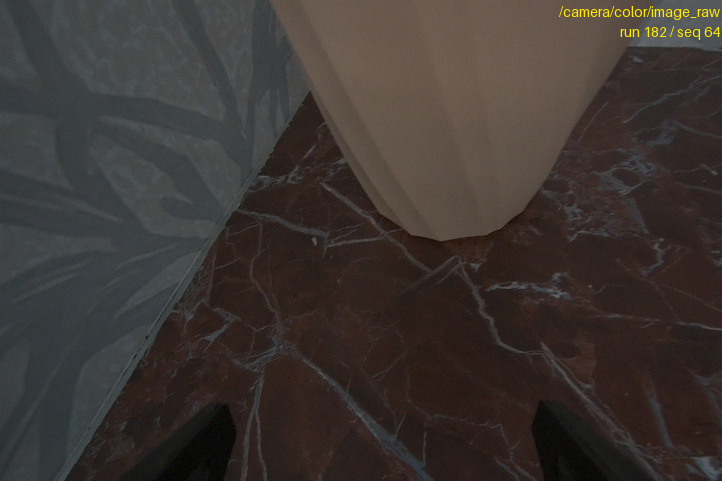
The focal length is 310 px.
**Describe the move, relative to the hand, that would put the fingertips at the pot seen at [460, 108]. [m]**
right 0.032, up 0.075, forward 0.076

